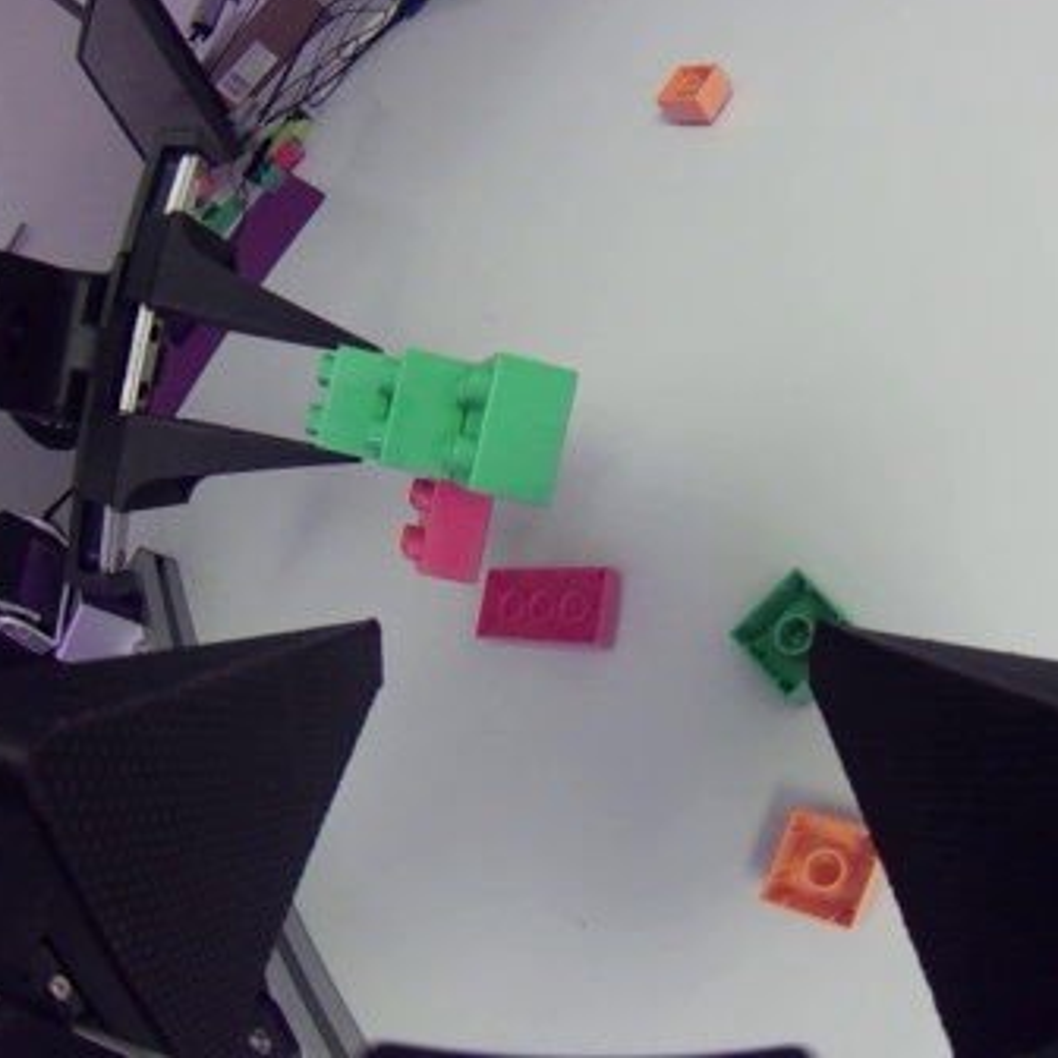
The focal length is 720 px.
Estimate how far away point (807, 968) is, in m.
0.181
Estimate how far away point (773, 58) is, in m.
0.374
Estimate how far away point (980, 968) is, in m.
0.057
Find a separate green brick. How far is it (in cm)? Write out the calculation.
Position in the image: (776, 631)
Edge pixels: (762, 674), (834, 603)
Span in the image = sqrt((834 - 762)^2 + (674 - 603)^2) = 101 px
True span: about 3.3 cm
Depth = focal length * true span / span in the image = 720 * 3.3 / 101 = 23.5 cm
